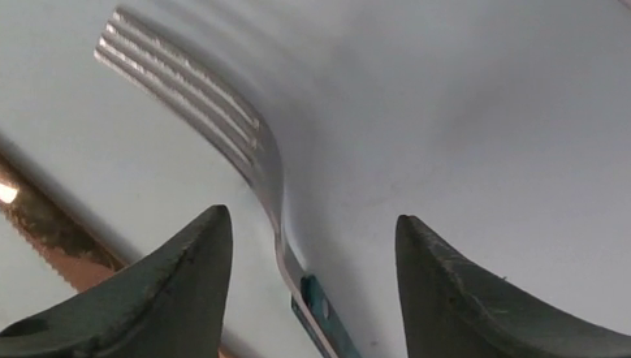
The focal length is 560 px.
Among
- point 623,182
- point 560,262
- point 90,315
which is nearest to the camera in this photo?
point 90,315

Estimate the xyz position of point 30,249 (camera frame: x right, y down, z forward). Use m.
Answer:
(-0.081, 0.020, 0.159)

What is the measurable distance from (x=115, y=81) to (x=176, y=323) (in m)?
0.065

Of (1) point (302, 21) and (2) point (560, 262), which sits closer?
(1) point (302, 21)

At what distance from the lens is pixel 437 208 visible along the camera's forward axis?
17.9cm

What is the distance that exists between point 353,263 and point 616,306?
126 mm

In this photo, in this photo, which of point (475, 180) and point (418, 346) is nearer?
point (418, 346)

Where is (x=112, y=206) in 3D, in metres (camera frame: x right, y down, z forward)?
(-0.056, 0.007, 0.154)

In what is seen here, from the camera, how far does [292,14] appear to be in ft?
0.426

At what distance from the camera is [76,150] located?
14.1cm

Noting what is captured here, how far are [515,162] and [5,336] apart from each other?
0.475ft

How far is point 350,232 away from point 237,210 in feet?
0.123

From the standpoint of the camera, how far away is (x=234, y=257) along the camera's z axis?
17.5 cm

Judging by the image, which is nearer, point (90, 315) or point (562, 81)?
point (90, 315)

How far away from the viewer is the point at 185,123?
5.59 inches

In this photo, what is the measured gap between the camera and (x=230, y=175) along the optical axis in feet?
0.508

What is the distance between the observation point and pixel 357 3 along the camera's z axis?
131 mm

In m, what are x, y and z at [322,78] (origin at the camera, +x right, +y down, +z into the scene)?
(0.002, -0.026, 0.142)

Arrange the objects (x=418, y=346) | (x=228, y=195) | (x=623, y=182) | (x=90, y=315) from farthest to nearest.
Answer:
(x=623, y=182)
(x=228, y=195)
(x=418, y=346)
(x=90, y=315)

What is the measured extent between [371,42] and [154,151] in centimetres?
6.2

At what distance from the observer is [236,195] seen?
16.0 cm

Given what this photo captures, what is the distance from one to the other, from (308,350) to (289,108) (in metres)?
0.107

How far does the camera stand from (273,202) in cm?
16.2
